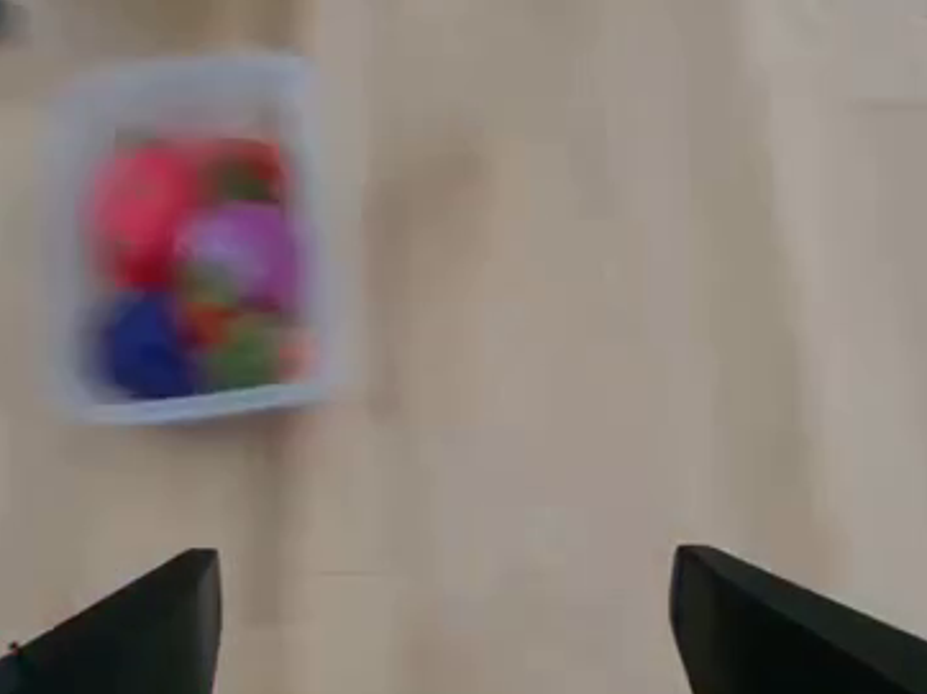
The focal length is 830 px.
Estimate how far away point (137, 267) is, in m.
0.350
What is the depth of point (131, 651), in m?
0.076
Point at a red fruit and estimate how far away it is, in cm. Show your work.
Location: (147, 183)
Endpoints: (92, 196), (179, 227)
Apparent size = sqrt((179 - 92)**2 + (227 - 196)**2) = 92 px
Actual size ~ 4.0 cm
Depth = focal length * actual size / apparent size = 830 * 4.0 / 92 = 36.1 cm
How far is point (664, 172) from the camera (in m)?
0.406
